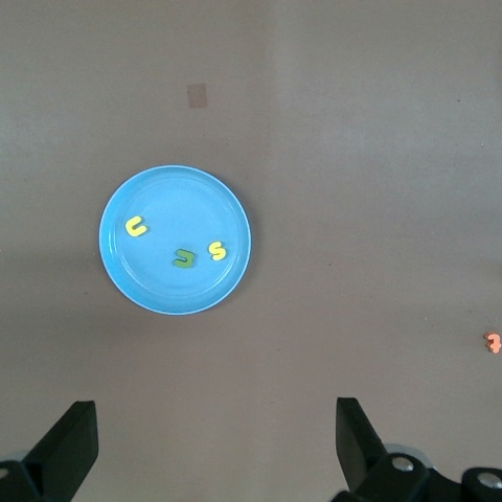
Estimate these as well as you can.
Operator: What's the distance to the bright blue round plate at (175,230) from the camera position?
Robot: 54.8 cm
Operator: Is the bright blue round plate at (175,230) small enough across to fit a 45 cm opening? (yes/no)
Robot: yes
